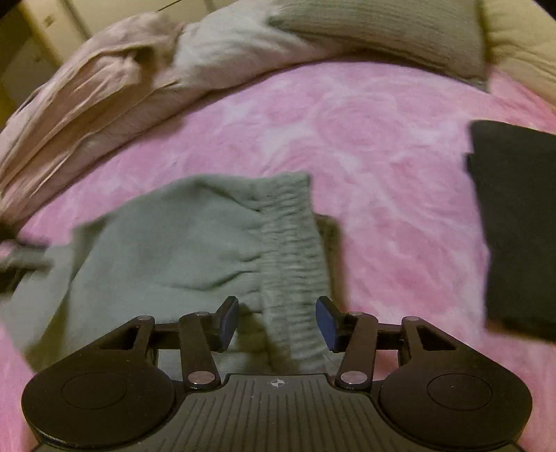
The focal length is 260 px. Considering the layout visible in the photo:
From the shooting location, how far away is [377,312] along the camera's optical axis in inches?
7.50

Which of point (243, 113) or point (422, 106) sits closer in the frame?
point (422, 106)

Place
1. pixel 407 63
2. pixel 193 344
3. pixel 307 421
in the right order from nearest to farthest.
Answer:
pixel 307 421, pixel 193 344, pixel 407 63

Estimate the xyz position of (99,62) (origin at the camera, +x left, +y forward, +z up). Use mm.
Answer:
(320, 303, 328)

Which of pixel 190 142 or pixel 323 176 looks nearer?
pixel 323 176

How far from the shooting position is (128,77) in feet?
1.028

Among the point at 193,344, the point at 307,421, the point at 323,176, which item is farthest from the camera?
the point at 323,176

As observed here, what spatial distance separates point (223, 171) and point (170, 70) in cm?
26.5

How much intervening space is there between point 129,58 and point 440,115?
0.507 m

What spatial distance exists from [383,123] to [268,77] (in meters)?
0.253

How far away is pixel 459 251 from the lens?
19.0cm

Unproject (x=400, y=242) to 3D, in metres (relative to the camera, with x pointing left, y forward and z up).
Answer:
(-0.112, 0.212, -0.001)

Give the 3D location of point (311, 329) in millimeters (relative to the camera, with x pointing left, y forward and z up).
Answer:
(-23, 154, -54)

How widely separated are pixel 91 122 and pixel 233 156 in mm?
364

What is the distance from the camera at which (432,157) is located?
243 millimetres

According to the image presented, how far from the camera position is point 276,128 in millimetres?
333

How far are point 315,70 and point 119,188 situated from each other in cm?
40.8

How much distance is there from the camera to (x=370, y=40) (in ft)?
1.059

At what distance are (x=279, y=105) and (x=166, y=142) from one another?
0.676 ft

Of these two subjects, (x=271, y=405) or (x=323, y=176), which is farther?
(x=323, y=176)

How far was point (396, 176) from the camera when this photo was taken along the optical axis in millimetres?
245

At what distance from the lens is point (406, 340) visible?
0.074m

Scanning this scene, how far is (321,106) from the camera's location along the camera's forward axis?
0.331 metres
